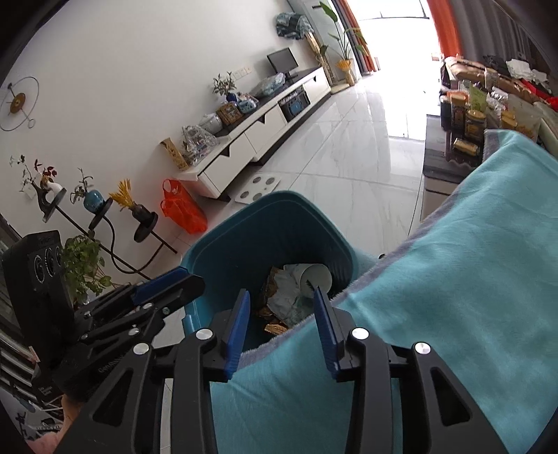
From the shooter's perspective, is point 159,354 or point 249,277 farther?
point 249,277

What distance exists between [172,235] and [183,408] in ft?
5.554

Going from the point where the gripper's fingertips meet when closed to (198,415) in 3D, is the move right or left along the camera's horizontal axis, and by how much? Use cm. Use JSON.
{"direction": "left", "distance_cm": 2.4}

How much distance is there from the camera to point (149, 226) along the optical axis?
1186 millimetres

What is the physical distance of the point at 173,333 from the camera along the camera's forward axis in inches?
41.52

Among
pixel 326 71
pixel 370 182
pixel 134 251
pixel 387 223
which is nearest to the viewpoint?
pixel 387 223

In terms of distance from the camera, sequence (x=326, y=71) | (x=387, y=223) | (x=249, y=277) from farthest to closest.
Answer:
(x=326, y=71) → (x=387, y=223) → (x=249, y=277)

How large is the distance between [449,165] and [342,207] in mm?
634

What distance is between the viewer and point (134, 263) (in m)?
1.332

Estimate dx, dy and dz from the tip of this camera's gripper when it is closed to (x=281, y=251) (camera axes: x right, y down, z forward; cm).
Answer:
(0.0, -2.1, 20.7)

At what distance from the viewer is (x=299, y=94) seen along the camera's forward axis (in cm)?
169.8

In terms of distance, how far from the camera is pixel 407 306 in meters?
0.099

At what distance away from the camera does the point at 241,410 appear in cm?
9.5

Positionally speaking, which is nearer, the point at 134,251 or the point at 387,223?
the point at 387,223

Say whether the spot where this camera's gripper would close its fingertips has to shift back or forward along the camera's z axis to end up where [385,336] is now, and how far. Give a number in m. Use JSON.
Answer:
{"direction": "back", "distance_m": 0.033}

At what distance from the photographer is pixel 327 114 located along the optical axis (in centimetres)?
183.3

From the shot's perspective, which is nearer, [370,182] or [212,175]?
[370,182]

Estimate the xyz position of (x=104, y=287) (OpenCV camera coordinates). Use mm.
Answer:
(-1154, 298, 1022)

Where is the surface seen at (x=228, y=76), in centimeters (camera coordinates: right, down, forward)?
(-45.8, -143.7, 142.2)

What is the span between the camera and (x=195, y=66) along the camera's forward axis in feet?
3.966

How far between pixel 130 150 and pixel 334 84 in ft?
8.168

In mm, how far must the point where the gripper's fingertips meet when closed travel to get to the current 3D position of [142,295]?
110

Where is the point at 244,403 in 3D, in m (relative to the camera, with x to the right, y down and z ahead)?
(-0.022, 0.095, 0.098)

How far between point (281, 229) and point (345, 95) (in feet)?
8.265

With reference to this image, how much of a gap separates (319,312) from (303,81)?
230.6 cm

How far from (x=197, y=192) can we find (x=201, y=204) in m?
0.188

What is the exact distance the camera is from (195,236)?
1469 mm
